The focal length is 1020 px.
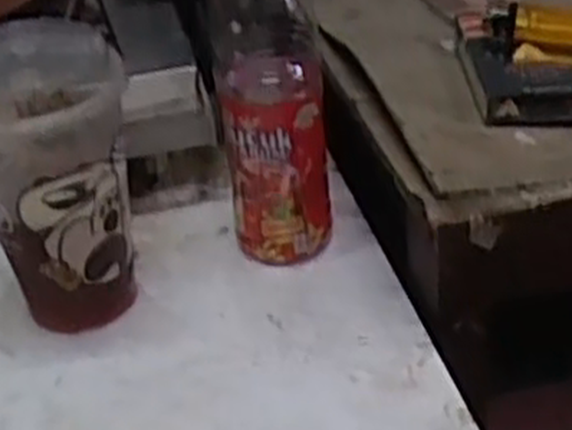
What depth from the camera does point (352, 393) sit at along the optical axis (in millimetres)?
497

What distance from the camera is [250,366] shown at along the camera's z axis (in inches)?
20.56

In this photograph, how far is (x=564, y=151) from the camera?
497 millimetres

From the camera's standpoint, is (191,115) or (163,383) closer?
(163,383)

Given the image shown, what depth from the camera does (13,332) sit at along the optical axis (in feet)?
1.824

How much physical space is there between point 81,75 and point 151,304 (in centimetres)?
12.9

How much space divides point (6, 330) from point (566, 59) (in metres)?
0.339

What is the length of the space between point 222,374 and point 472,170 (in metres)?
0.161

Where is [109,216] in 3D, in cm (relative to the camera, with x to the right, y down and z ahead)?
(-8.7, 0.1, 51.4)

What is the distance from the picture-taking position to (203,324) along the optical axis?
1.797 feet

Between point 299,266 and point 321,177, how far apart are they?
0.054 m

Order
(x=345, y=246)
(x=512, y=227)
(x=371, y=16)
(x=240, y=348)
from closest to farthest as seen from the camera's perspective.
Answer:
(x=512, y=227)
(x=240, y=348)
(x=345, y=246)
(x=371, y=16)

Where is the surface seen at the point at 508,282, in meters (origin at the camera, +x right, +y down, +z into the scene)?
(0.113, 0.034, 0.519)

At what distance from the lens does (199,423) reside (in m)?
0.486

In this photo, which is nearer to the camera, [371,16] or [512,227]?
[512,227]

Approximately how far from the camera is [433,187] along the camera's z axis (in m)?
0.464

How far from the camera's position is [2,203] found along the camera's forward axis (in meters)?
0.494

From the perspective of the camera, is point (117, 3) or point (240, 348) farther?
point (117, 3)

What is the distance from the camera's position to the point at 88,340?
0.542 metres

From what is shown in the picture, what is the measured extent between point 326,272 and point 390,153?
0.107 metres

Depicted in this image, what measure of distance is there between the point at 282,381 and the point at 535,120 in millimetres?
182

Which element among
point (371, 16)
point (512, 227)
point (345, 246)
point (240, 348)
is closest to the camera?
point (512, 227)

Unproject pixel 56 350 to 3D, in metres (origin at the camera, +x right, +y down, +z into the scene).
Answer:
(-0.120, 0.071, 0.539)
